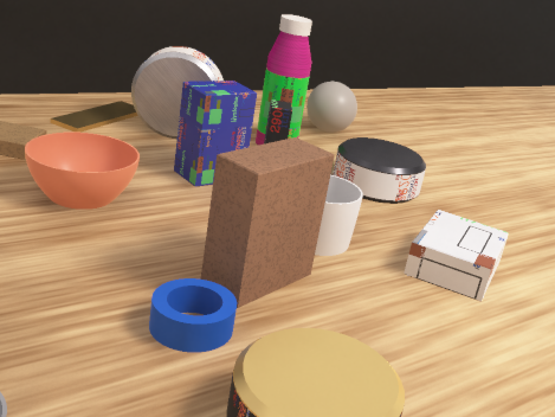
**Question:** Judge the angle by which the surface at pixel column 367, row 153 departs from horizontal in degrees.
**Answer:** 0°.

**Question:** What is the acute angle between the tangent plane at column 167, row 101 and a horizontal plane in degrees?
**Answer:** 90°.

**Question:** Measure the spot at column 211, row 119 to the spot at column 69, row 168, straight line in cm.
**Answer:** 11.8 centimetres.

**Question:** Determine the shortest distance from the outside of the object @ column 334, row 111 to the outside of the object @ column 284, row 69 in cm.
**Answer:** 4.3 centimetres.

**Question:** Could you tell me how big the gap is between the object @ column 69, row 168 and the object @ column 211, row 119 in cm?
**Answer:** 5.3 centimetres.

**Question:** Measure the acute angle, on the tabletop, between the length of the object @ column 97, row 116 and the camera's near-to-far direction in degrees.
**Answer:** 25°.

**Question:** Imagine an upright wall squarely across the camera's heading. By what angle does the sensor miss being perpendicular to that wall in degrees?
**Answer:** 66°.

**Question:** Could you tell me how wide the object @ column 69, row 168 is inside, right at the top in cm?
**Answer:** 7.8 centimetres.

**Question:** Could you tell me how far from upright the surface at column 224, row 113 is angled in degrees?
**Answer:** 0°.

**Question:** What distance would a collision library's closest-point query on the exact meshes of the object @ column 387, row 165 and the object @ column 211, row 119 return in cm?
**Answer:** 8.6 centimetres.

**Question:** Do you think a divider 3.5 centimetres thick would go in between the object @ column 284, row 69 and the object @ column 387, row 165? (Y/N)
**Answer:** Y.

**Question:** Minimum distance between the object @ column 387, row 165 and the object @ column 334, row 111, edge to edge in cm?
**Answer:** 8.1 centimetres.

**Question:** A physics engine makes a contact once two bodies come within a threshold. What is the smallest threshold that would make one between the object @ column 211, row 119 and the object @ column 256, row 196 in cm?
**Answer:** 12.3 centimetres.

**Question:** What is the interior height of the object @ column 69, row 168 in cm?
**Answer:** 2.8 centimetres.

